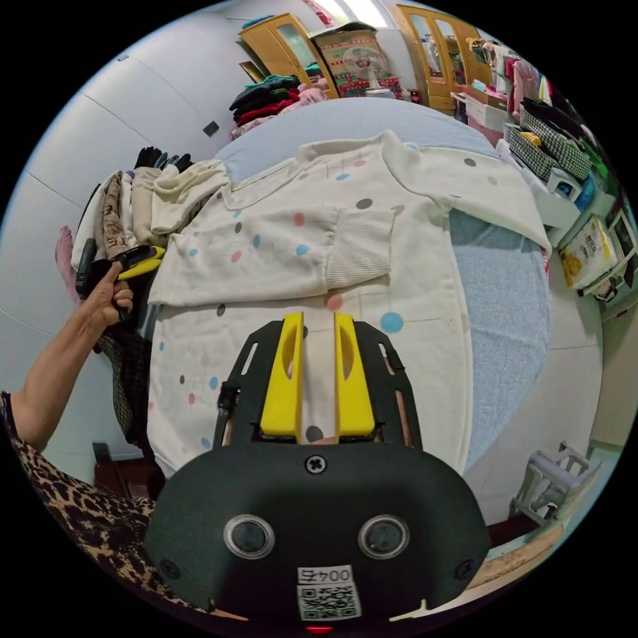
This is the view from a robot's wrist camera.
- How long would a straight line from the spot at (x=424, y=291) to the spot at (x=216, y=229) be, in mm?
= 339
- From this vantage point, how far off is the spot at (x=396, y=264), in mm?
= 155
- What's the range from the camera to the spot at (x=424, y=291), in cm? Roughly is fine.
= 14
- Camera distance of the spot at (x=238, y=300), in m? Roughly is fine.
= 0.22
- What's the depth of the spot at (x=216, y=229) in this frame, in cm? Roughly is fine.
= 28
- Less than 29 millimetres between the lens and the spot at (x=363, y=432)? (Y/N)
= N
